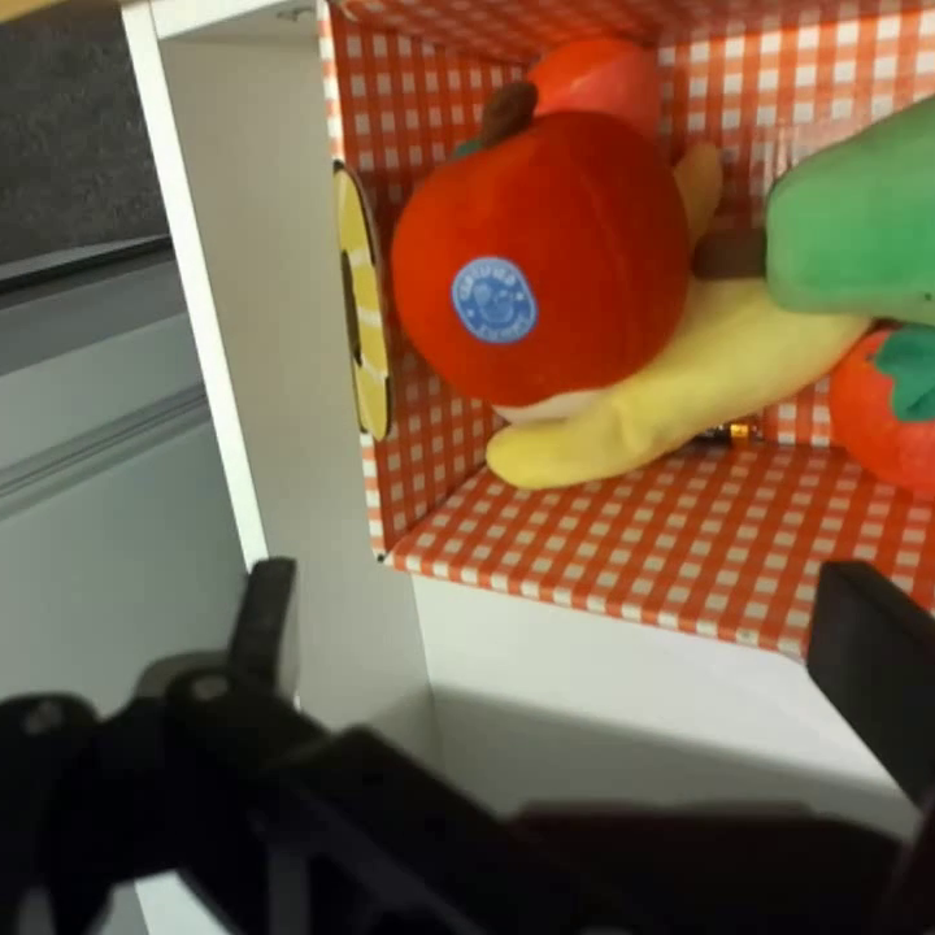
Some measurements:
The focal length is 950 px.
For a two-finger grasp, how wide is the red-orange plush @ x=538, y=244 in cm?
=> 7.6 cm
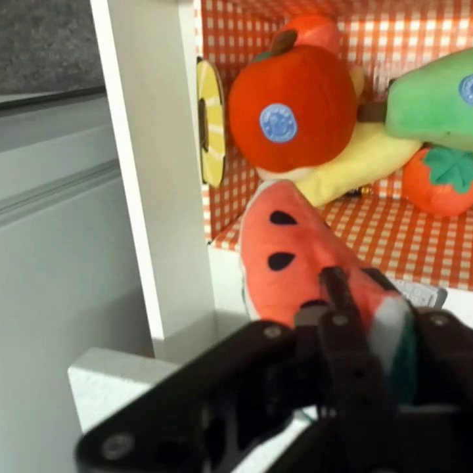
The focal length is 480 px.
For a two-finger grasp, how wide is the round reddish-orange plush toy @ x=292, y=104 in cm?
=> 7.7 cm
